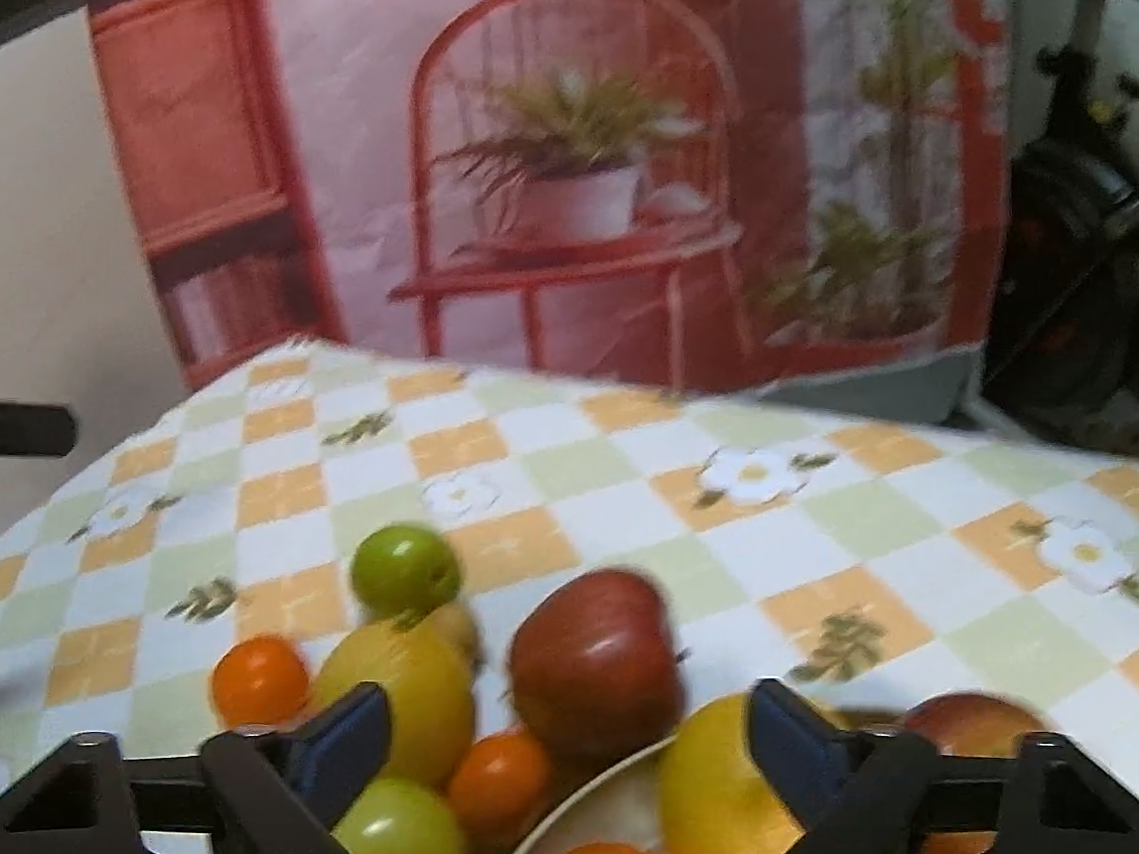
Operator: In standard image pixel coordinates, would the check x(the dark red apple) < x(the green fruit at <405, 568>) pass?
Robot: no
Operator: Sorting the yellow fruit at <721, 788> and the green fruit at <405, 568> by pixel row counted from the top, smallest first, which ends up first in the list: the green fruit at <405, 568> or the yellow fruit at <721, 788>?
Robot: the green fruit
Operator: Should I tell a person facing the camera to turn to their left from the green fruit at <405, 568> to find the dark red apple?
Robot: yes
